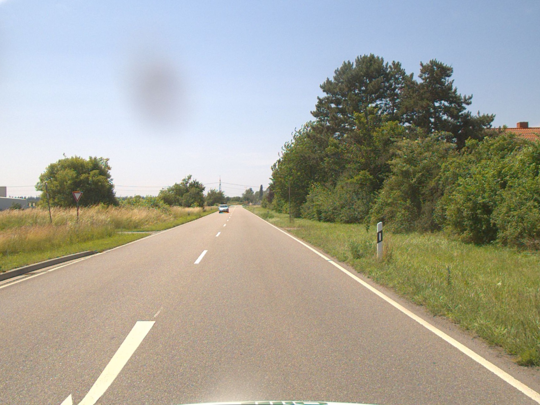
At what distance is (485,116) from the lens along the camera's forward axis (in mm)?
34552

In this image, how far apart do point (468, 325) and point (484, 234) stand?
12253 millimetres

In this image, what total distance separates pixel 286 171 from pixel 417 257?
47.5 meters

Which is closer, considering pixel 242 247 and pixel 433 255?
pixel 433 255

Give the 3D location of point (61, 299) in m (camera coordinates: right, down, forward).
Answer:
(-3.44, 1.52, 8.90)

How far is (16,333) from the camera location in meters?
6.56

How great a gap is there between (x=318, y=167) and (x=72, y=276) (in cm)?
5074

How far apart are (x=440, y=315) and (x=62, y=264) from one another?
35.7 feet

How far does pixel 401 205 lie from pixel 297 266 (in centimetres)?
1397

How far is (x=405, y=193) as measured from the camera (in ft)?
88.9

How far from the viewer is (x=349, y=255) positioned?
14.8 metres

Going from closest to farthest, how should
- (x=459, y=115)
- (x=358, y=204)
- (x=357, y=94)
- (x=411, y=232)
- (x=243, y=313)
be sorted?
(x=243, y=313) < (x=411, y=232) < (x=459, y=115) < (x=358, y=204) < (x=357, y=94)

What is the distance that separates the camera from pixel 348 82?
2004 inches

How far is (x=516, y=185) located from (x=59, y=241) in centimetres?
1597

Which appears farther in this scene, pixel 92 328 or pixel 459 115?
pixel 459 115

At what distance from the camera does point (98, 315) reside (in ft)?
24.6

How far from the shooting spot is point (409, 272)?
10.9 m

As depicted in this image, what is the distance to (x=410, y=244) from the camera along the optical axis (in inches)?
751

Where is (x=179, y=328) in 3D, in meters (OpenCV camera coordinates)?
(-1.12, 1.48, 6.69)

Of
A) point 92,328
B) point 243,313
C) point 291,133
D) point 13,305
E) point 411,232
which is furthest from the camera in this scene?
point 291,133

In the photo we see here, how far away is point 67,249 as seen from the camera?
17162 millimetres

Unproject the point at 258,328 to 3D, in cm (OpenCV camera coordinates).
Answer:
(-15, 149, 676)

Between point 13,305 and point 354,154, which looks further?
point 354,154
